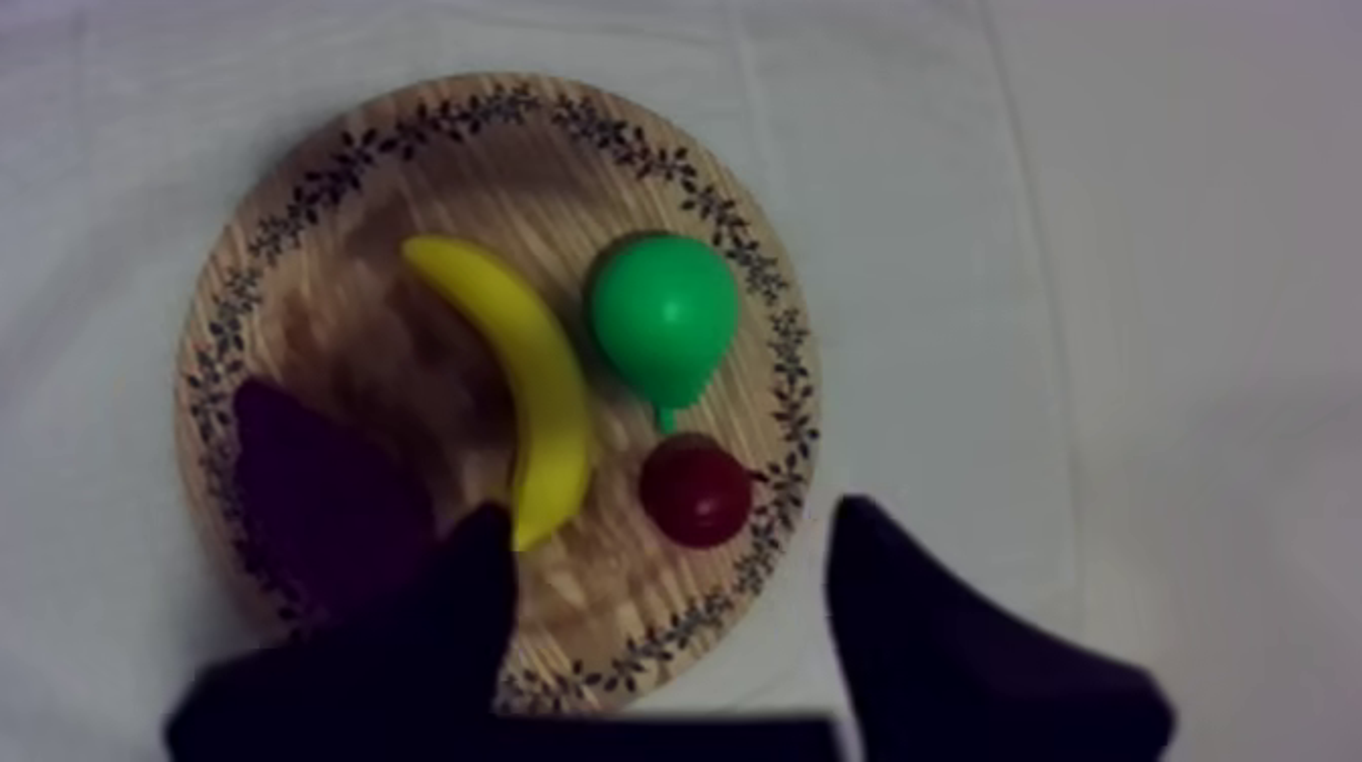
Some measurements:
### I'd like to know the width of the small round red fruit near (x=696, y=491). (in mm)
It's about 53 millimeters across.

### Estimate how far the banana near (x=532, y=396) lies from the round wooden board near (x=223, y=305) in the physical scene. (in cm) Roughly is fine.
They're about 14 centimeters apart.

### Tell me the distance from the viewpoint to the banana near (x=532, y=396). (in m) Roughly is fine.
The depth is 0.32 meters.

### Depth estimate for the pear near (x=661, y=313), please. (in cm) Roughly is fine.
Looks like 32 centimeters.

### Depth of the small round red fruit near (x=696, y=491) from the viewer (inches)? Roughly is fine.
It's roughly 13 inches from the lens.

